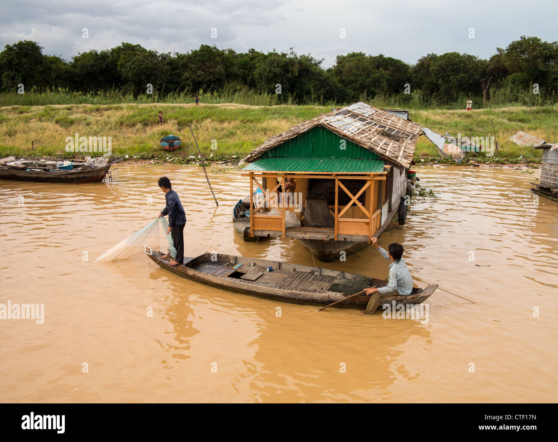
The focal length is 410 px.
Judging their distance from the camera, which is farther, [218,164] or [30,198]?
[218,164]

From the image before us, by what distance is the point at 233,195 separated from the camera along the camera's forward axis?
16.5 metres

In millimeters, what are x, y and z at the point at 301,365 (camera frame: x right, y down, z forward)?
(319, 2006, 5723)

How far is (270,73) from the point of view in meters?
35.8

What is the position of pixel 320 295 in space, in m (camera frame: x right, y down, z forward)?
(0.71, 1.28, 7.04)

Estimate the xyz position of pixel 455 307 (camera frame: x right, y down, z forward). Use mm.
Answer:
(3128, 1536, 7285)

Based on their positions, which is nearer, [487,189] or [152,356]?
[152,356]

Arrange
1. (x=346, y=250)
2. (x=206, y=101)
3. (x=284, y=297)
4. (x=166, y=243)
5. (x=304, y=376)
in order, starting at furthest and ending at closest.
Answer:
1. (x=206, y=101)
2. (x=166, y=243)
3. (x=346, y=250)
4. (x=284, y=297)
5. (x=304, y=376)

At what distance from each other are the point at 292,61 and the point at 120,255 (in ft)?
102

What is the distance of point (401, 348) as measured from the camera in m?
6.12

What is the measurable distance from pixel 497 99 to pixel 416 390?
34.2 m

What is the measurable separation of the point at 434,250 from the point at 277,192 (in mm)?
4145

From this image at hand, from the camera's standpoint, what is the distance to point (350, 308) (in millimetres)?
7164

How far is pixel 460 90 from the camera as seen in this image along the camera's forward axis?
1491 inches

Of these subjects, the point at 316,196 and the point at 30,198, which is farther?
the point at 30,198

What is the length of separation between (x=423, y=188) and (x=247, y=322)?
12977 mm

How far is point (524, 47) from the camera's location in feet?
112

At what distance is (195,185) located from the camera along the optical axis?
18156mm

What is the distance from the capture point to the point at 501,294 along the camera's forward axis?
773 centimetres

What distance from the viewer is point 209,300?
7770 millimetres

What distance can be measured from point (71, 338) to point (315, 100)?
113 feet

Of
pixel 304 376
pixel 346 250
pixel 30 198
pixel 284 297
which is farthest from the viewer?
pixel 30 198

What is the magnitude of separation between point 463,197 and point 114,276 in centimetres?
1308
